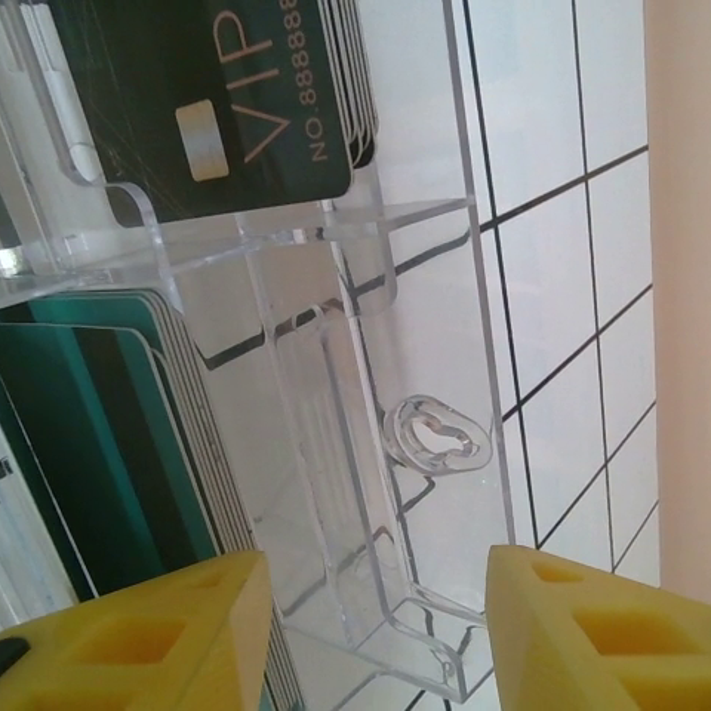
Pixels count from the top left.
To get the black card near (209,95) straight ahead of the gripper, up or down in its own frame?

up

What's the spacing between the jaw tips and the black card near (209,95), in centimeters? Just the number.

7.7

